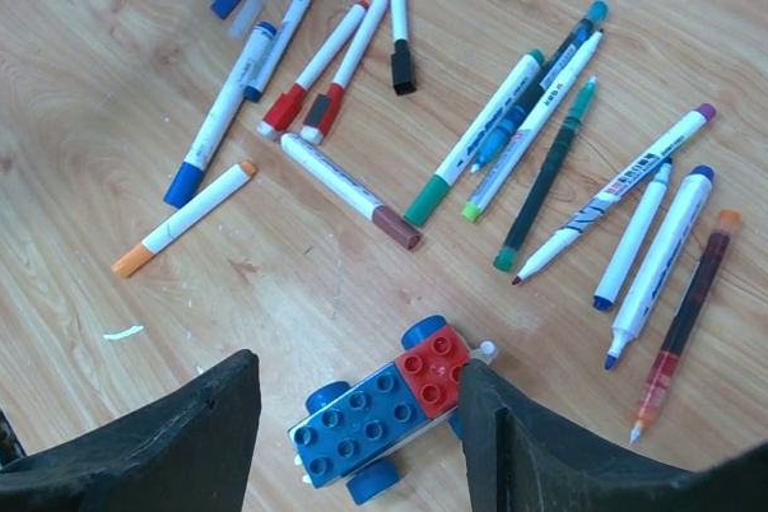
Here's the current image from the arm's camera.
Operator: For alignment with the blue cap at (191, 175), is a rightward move of the end effector required?
Robot: No.
Operator: I'm aiming for the orange cap at (139, 255): left or right from here?
Robot: Left.
Operator: The white pen at (554, 94) on the left side of the tool?
Robot: No.
Operator: if the hand moves 8.6 centimeters straight ahead, does it still fall short of the orange cap at (139, 255)
Robot: Yes.
Operator: How far ahead along the tool axis is the blue cap at (191, 175) from the TCP, in centimetres?
Robot: ~22.2 centimeters.
Operator: I need the approach-axis distance from the fingertips to the white pen at (554, 94). Use centimetres.
Robot: ~20.1 centimeters.
